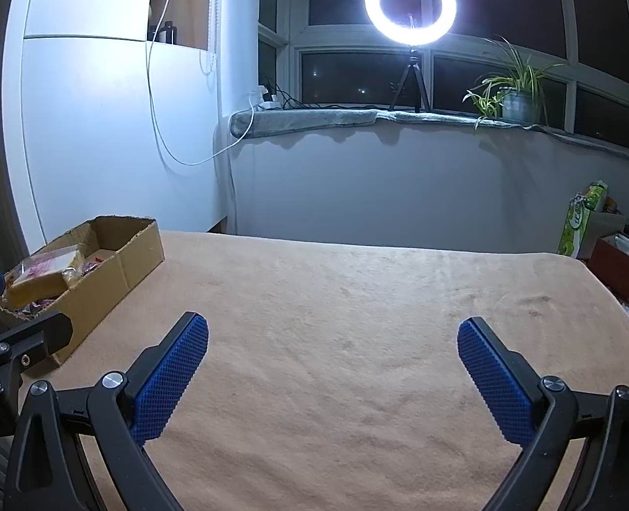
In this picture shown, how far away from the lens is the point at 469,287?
34.8cm

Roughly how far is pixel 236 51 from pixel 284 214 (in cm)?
57.4

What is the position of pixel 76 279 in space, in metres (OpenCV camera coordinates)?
(-0.281, 0.035, 0.277)

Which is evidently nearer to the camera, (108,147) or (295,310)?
(295,310)

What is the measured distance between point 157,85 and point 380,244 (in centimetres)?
73.8

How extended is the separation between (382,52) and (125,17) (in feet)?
4.204

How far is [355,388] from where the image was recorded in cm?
23.2

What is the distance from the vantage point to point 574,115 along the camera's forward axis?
3.603 feet

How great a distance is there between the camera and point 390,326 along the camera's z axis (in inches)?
11.84

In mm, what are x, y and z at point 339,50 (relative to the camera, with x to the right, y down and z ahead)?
(117, -1044, 1291)

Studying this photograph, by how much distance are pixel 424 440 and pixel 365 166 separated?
0.730m

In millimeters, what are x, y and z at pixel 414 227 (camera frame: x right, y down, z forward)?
(291, -78, 844)

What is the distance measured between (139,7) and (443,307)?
30.34 inches

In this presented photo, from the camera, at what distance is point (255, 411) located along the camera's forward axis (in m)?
0.212

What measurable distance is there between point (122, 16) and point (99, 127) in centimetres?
23.8

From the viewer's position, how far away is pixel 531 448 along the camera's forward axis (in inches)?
1.63

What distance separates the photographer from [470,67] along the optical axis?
3.855ft

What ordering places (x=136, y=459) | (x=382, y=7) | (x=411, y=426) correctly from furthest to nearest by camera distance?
(x=382, y=7)
(x=411, y=426)
(x=136, y=459)

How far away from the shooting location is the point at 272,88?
1.143 meters

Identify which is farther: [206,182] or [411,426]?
[206,182]

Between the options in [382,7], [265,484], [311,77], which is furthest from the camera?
[311,77]

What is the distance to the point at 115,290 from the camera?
31.8cm
